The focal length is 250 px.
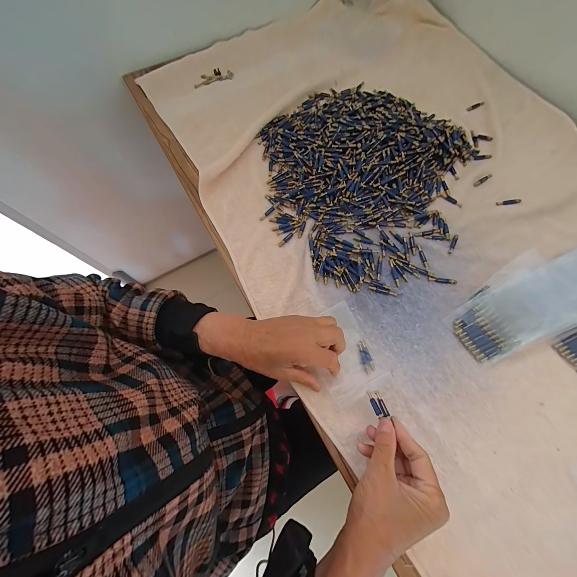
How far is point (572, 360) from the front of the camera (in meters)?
0.326

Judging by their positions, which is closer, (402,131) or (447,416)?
(447,416)

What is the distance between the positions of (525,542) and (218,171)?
609 mm

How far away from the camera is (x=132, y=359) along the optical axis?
26.7 centimetres

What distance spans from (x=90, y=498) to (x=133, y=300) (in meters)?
0.209

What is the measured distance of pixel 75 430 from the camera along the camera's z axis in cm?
16.1

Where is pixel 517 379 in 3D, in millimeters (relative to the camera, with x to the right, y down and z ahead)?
(289, 115, 319)

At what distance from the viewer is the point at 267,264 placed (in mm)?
376

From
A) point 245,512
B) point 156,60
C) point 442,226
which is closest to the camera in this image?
point 245,512

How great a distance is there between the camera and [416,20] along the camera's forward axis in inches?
21.73

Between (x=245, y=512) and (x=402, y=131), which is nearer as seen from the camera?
(x=245, y=512)

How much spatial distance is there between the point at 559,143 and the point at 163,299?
0.709 m

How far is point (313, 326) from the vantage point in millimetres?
290

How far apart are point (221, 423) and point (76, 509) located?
8.66 inches

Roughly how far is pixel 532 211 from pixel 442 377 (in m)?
0.318

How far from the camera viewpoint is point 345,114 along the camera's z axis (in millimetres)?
458

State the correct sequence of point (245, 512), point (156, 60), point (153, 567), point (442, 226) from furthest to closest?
point (156, 60) → point (442, 226) → point (245, 512) → point (153, 567)

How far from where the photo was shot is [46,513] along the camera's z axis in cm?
12.6

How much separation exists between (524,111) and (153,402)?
2.558ft

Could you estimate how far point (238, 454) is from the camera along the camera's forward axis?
0.341m

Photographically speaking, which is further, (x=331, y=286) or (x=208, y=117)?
(x=208, y=117)

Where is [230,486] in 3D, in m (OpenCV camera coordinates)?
(-0.075, 0.256, 0.328)

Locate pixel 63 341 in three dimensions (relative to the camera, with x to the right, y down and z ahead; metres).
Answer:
(-0.188, 0.044, 0.212)
